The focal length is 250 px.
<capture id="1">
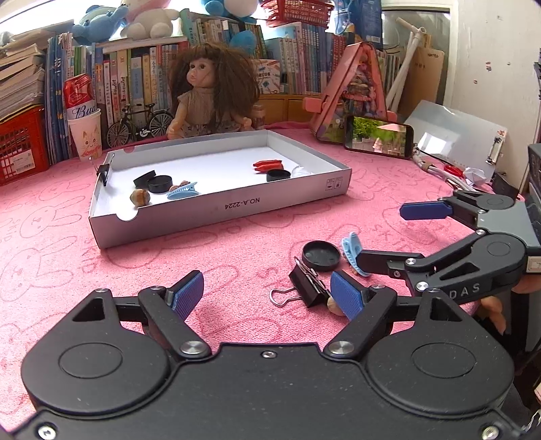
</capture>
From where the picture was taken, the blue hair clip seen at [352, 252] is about 19.3cm away.
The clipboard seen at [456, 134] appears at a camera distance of 53.4cm.
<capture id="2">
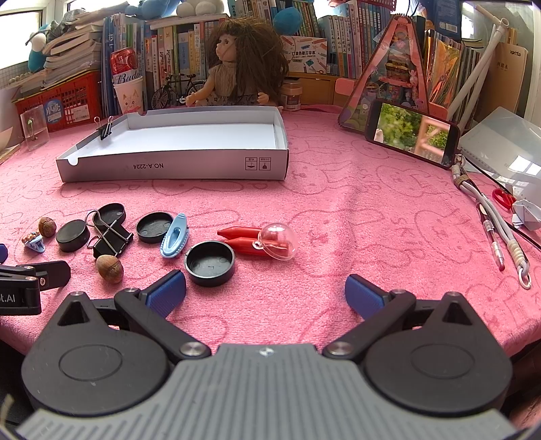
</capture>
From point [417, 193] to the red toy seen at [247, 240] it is 21.6cm.
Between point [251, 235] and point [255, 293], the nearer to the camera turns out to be point [255, 293].
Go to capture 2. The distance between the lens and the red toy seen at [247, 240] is 17.5cm.
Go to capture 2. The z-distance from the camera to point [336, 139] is 39.5cm.
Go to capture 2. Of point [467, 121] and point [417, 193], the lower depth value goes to point [417, 193].
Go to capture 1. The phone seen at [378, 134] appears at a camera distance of 49.4cm.
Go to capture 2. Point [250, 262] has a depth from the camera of 17.4cm.
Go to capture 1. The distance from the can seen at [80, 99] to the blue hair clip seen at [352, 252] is 51.6cm.
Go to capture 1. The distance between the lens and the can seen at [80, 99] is 34.4cm.
